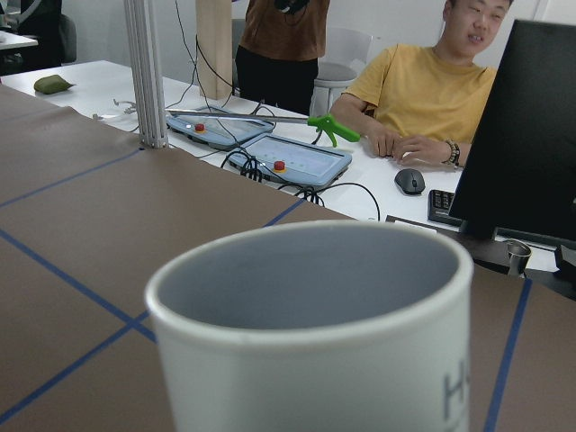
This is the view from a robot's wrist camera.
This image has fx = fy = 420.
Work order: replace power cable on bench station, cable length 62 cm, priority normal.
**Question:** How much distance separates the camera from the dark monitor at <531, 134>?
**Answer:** Around 615 millimetres

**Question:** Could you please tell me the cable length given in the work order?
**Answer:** 62 cm

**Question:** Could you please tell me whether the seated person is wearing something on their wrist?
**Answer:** Yes, they are.

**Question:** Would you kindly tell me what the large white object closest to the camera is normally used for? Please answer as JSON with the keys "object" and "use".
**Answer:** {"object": "cup", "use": "holding drinks"}

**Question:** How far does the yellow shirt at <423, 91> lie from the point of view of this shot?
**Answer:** Around 1384 millimetres

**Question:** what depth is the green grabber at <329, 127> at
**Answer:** Around 1235 millimetres

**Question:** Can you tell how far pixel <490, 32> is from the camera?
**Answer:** Around 1264 millimetres

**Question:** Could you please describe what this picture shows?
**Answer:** A white cup stands in front of a brown surface marked with blue lines, with a seated person in a yellow shirt, another person standing, and a desk with electronic devices behind it.

